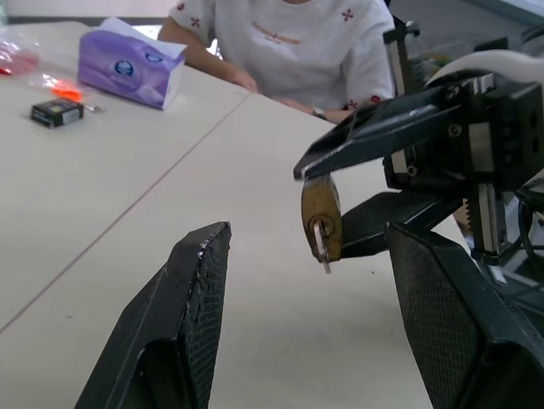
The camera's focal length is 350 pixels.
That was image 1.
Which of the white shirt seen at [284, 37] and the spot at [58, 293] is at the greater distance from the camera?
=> white shirt seen at [284, 37]
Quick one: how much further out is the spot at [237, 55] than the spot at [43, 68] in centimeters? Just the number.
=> 40.3
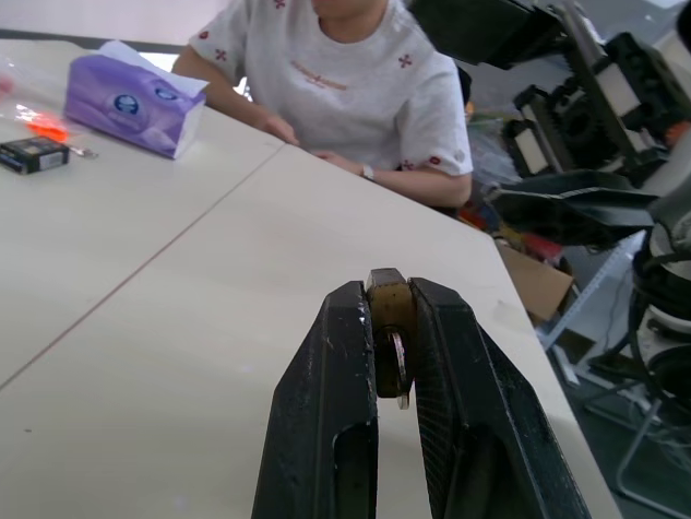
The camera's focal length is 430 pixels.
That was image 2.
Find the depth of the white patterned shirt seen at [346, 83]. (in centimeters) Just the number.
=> 83.5
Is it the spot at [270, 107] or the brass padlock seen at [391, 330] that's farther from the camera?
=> spot at [270, 107]
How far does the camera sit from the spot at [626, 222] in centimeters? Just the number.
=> 14.1
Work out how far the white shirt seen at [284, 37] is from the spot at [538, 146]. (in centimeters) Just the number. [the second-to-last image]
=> 80.0
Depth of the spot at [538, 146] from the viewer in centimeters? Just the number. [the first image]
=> 12.2
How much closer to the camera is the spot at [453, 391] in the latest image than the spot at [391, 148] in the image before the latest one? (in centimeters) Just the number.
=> 4.1
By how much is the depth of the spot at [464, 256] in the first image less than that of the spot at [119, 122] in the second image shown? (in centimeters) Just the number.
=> 37.4
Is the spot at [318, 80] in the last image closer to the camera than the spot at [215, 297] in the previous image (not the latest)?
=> No.
